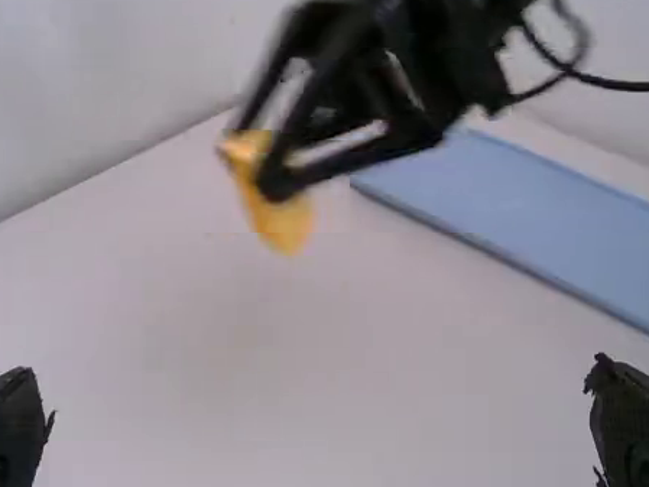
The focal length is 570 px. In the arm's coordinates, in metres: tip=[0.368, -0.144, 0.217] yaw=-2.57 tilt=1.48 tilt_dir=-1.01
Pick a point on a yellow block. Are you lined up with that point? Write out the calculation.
Yellow block: at (284, 221)
Going straight down, the gripper lands: below the picture
Offset right in the picture ~ -0.005 m
Offset up in the picture ~ 0.141 m
Picture right, in the arm's axes = (cos(yaw), sin(yaw)) = (cos(-2.57), sin(-2.57)) = (-0.841, -0.541)
Picture up, in the arm's axes = (-sin(yaw), cos(yaw)) = (0.541, -0.841)
Move = offset right * picture right + offset up * picture up = -0.005 * (-0.841, -0.541) + 0.141 * (0.541, -0.841) = (0.080, -0.116) m
Goal = tip + move = (0.368, -0.144) + (0.080, -0.116) = (0.448, -0.260) m
Length of the move = sqrt(0.080**2 + (-0.116)**2) = 0.141 m
Lined up (within 0.02 m)? 0.141 >= 0.02, so no
